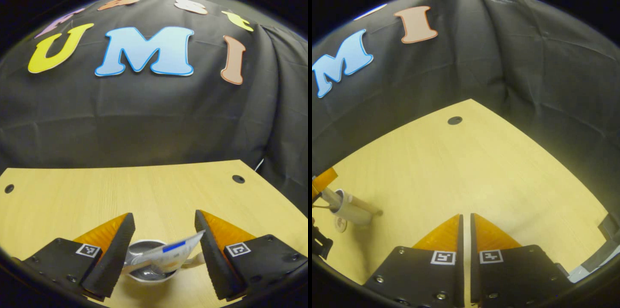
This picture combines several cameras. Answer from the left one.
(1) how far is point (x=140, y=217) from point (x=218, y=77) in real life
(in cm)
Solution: 63.8 cm.
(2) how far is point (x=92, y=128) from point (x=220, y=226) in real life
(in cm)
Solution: 51.0 cm.
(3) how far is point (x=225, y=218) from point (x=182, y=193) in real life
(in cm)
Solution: 16.0 cm.
